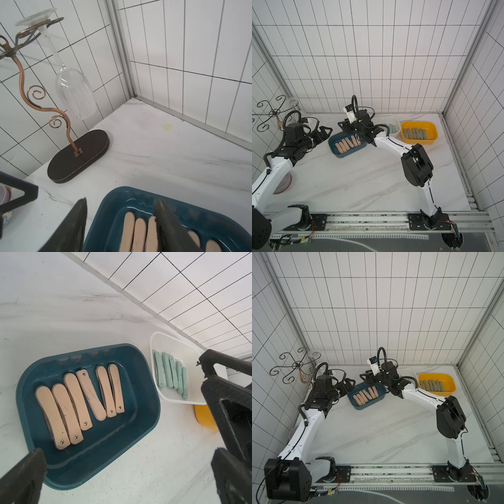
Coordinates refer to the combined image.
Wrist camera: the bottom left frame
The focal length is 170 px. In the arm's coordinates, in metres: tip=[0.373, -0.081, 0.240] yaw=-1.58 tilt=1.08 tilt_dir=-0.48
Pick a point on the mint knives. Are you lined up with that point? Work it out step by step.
Mint knives: pixel (169, 376)
Where the gripper would land, going straight down: (23, 448)
Offset right in the image: about 0.339 m
Offset up in the image: about 0.172 m
Image right, in the arm's axes = (cos(yaw), sin(yaw)) = (cos(-1.58), sin(-1.58)) = (-0.009, -1.000)
Image up, in the arm's axes = (-sin(yaw), cos(yaw)) = (1.000, -0.009)
Move = offset right * image right + offset up * image up = 0.339 * (-0.009, -1.000) + 0.172 * (1.000, -0.009) = (0.169, -0.341) m
New position = tip + move = (0.373, -0.081) + (0.169, -0.341) = (0.542, -0.422) m
Distance to move = sqrt(0.169^2 + (-0.341)^2) = 0.381 m
Lined up (within 0.02 m)? 0.381 >= 0.02, so no
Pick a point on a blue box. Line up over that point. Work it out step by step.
Blue box: pixel (147, 416)
Where the gripper would land, going straight down: (23, 448)
Offset right in the image: about 0.217 m
Offset up in the image: about 0.056 m
Image right, in the arm's axes = (cos(yaw), sin(yaw)) = (cos(-1.58), sin(-1.58)) = (-0.009, -1.000)
Image up, in the arm's axes = (-sin(yaw), cos(yaw)) = (1.000, -0.009)
Move = offset right * image right + offset up * image up = 0.217 * (-0.009, -1.000) + 0.056 * (1.000, -0.009) = (0.054, -0.218) m
New position = tip + move = (0.373, -0.081) + (0.054, -0.218) = (0.427, -0.299) m
Distance to move = sqrt(0.054^2 + (-0.218)^2) = 0.225 m
Lined up already (within 0.02 m)? 0.225 >= 0.02, so no
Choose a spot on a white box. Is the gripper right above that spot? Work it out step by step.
White box: pixel (163, 341)
Where the gripper would land, going straight down: (23, 448)
Offset right in the image: about 0.288 m
Offset up in the image: about 0.249 m
Image right, in the arm's axes = (cos(yaw), sin(yaw)) = (cos(-1.58), sin(-1.58)) = (-0.009, -1.000)
Image up, in the arm's axes = (-sin(yaw), cos(yaw)) = (1.000, -0.009)
Move = offset right * image right + offset up * image up = 0.288 * (-0.009, -1.000) + 0.249 * (1.000, -0.009) = (0.246, -0.290) m
New position = tip + move = (0.373, -0.081) + (0.246, -0.290) = (0.619, -0.371) m
Distance to move = sqrt(0.246^2 + (-0.290)^2) = 0.380 m
Lined up (within 0.02 m)? 0.380 >= 0.02, so no
